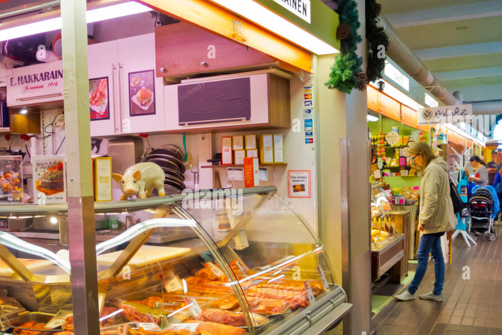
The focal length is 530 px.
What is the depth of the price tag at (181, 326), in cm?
302.7
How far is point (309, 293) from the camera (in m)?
4.012
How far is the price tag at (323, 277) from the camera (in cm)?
437.1
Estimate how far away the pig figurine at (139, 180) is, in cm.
325.4
